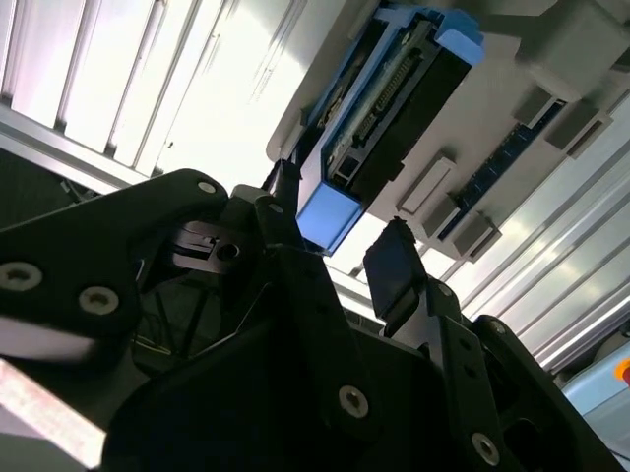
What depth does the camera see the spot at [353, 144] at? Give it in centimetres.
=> About 15.4 centimetres
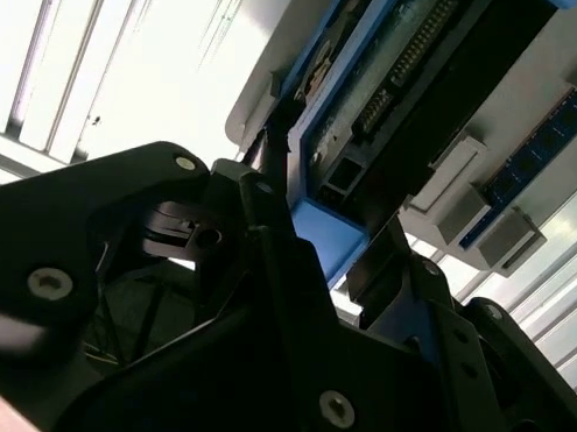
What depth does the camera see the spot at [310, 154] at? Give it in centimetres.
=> About 13.3 centimetres
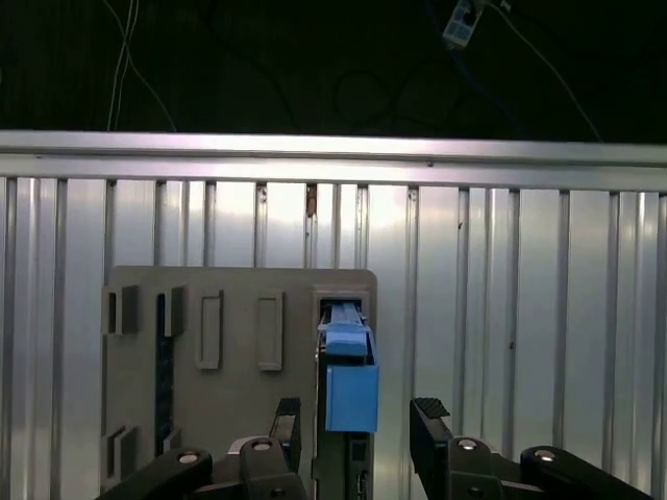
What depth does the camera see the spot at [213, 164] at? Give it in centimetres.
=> About 32.8 centimetres
